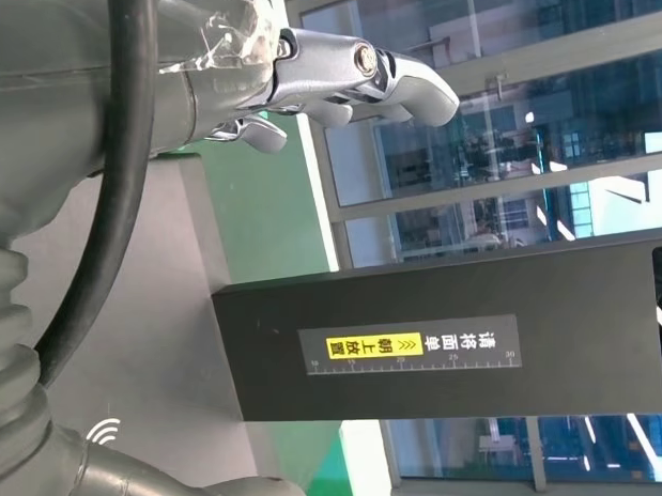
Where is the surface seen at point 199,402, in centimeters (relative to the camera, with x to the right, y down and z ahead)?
(-13.1, 15.5, 46.3)

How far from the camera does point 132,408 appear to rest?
387mm

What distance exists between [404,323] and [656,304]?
8.06 inches

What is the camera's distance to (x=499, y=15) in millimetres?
2218

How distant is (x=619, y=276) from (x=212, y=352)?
0.389m

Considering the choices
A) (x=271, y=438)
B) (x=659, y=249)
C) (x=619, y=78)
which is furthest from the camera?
(x=619, y=78)

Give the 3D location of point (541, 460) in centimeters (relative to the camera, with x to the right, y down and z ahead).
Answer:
(125.9, 126.9, 271.9)

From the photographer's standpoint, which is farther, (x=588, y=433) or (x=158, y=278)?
(x=588, y=433)

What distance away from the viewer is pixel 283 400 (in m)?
0.499

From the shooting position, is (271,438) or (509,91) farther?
(509,91)

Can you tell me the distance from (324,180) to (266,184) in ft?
6.985

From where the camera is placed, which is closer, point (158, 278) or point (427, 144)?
point (158, 278)

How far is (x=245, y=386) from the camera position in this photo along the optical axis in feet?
1.679

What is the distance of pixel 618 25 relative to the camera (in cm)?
203.6

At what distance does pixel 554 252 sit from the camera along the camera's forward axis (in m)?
0.379

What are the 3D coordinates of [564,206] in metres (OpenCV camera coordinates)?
(1.178, -0.208, 2.315)

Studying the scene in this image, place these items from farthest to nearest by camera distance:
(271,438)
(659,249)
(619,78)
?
(619,78) → (271,438) → (659,249)

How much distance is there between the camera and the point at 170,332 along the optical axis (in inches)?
17.33

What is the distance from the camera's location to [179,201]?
482mm

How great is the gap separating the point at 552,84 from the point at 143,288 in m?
2.329

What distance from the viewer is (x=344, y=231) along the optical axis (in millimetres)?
2842

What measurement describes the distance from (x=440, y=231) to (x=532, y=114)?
0.758 metres

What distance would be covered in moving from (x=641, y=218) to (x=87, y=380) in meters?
2.498
